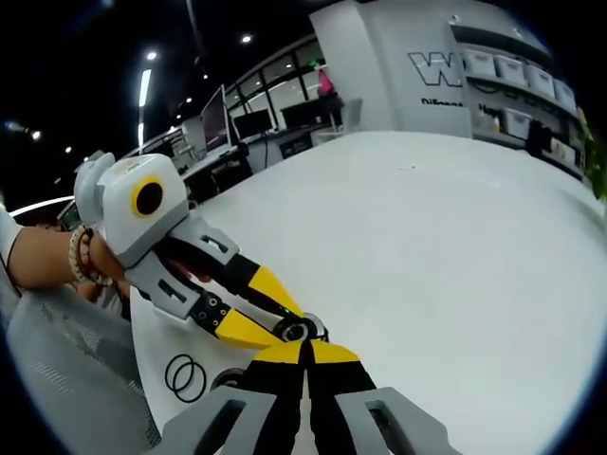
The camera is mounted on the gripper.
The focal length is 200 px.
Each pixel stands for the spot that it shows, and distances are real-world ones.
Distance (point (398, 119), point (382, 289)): 1125 mm.
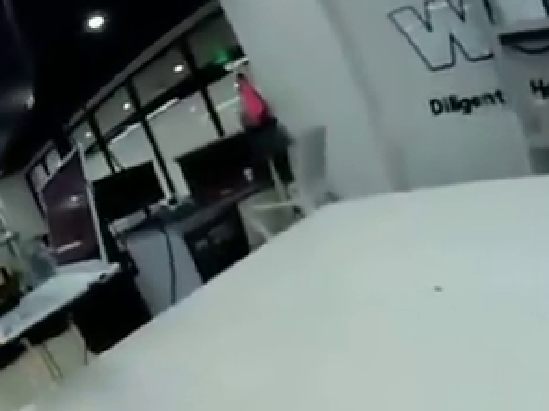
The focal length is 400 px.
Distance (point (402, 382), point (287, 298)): 290 mm.
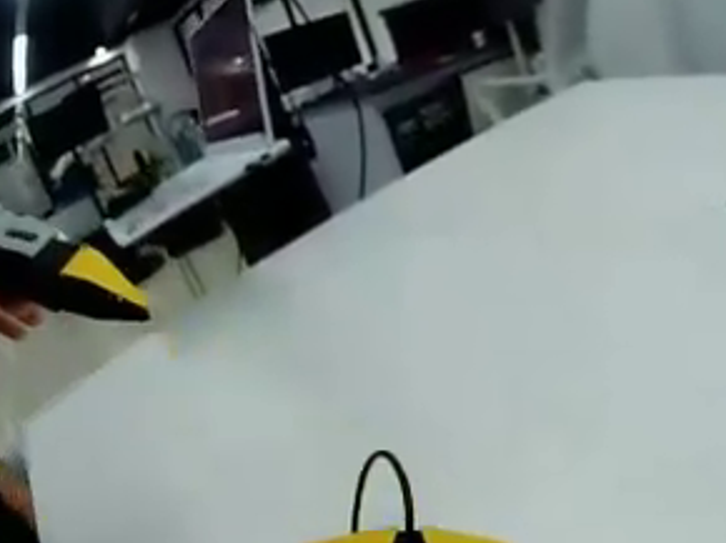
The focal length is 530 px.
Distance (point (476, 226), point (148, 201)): 554 mm.
